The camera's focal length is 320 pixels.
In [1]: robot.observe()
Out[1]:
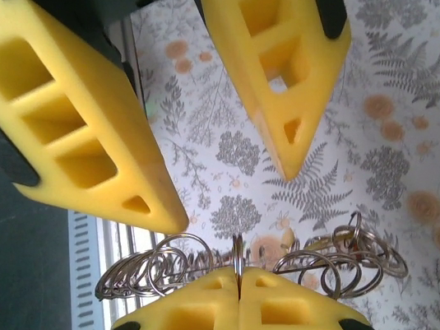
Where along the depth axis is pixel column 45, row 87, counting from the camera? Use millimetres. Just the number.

66

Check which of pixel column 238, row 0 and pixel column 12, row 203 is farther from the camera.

pixel column 12, row 203

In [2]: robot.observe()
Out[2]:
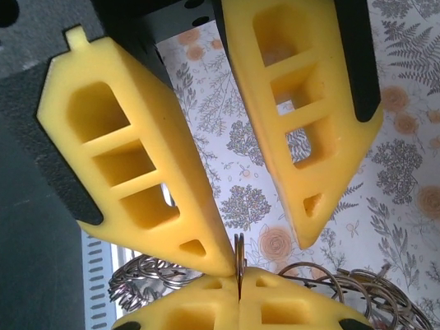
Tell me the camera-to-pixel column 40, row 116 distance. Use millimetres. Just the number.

64

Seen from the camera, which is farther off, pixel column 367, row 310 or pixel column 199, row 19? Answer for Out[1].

pixel column 199, row 19

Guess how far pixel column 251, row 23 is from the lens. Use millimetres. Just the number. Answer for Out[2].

60

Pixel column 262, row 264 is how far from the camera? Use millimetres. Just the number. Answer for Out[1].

377

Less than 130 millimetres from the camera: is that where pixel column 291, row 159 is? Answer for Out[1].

yes

